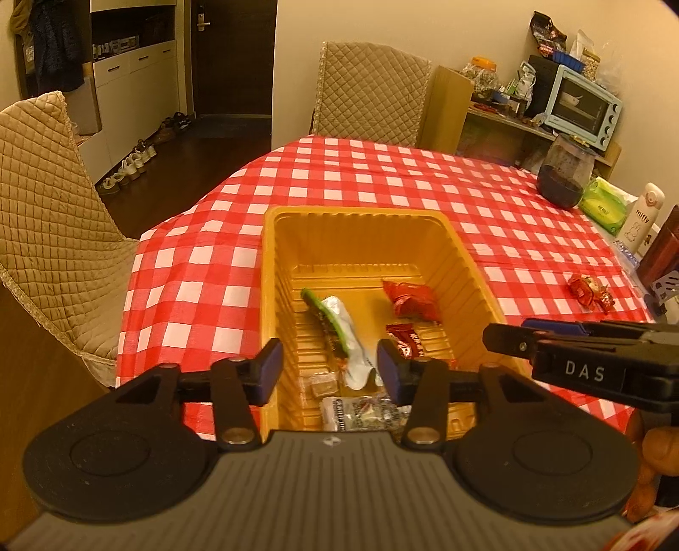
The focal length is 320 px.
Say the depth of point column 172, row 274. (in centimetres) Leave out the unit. 35.1
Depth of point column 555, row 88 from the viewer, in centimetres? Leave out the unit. 92.3
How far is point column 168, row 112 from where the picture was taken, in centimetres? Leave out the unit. 245.2
